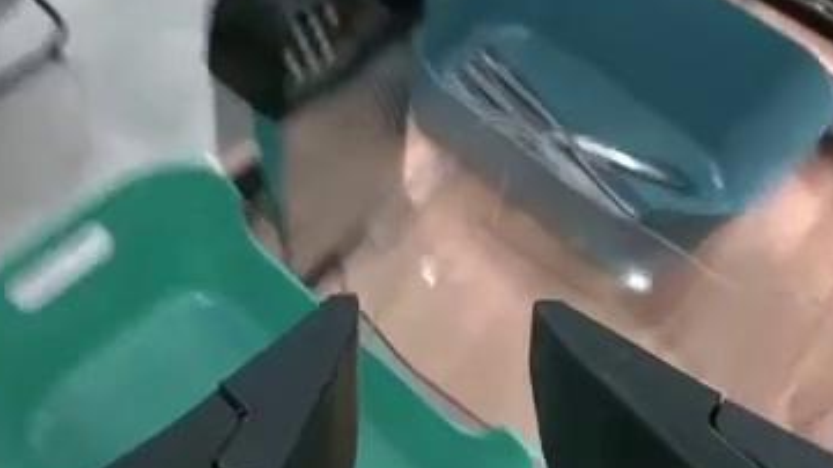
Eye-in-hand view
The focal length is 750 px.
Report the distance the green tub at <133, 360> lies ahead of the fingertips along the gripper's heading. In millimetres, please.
307 mm.
